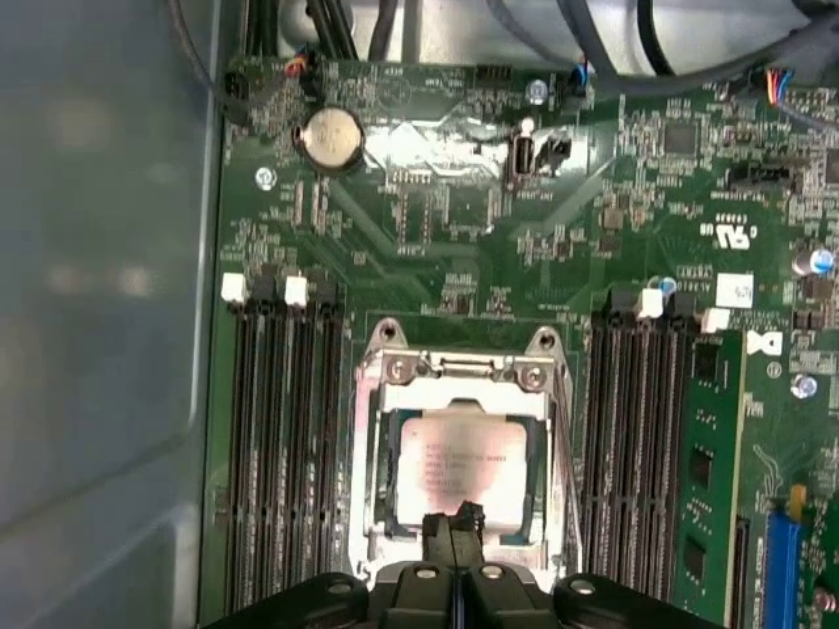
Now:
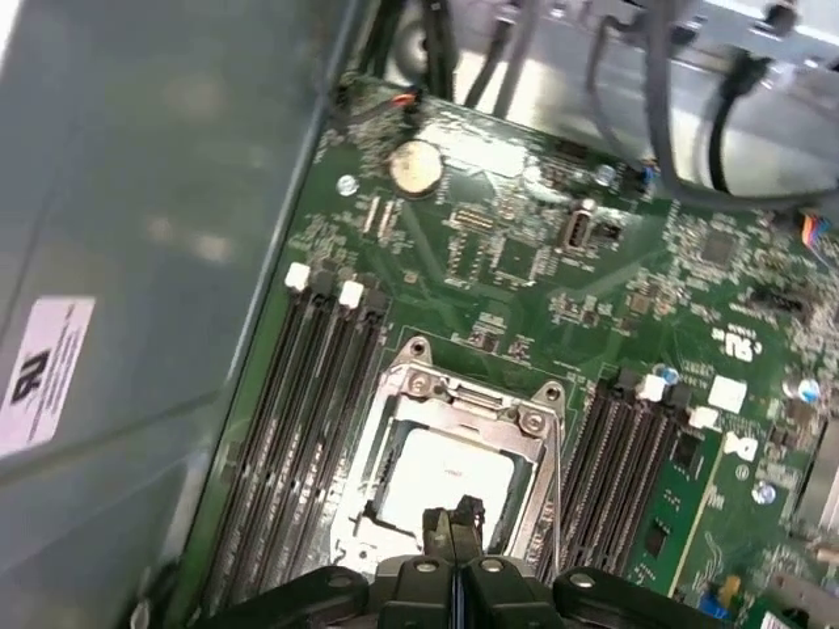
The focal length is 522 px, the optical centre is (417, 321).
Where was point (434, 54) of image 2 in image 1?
[321, 17]
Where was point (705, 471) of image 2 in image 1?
[733, 377]
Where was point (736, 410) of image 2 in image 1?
[748, 305]
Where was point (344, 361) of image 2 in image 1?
[312, 366]
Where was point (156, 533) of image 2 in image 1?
[155, 609]
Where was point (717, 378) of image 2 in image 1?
[719, 276]
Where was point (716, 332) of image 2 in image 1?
[704, 227]
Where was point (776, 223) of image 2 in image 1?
[735, 92]
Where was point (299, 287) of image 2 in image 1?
[239, 298]
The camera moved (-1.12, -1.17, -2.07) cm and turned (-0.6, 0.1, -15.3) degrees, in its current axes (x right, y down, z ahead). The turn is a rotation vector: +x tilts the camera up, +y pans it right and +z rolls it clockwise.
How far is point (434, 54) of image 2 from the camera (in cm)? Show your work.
In image 1: (321, 17)
Lens distortion: small
Corrected for the turn = (321, 17) rotated by (0.6, -0.1, 15.3) degrees = (404, -5)
Disparity in y = -5 - 54 = -59 px
Pixels from centre = -5 - 321 = -326 px
Depth = (focal length · move down - pixels from centre · move ahead) / disparity = (522 · (-1.17) - (-326) · (-2.07)) / (-59) = (-610.74 - 674.82) / (-59) = -1285.56 / (-59) = 21.8 cm
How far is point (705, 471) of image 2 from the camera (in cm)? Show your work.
In image 1: (733, 377)
Lens distortion: small
Corrected for the turn = (733, 377) rotated by (0.6, -0.1, 15.3) degrees = (706, 452)
Disparity in y = 452 - 471 = -19 px
Pixels from centre = 452 - 321 = 131 px
Depth = (focal length · move down - pixels from centre · move ahead) / disparity = (522 · (-1.17) - 131 · (-2.07)) / (-19) = (-610.74 - (-271.17)) / (-19) = -339.57 / (-19) = 17.9 cm
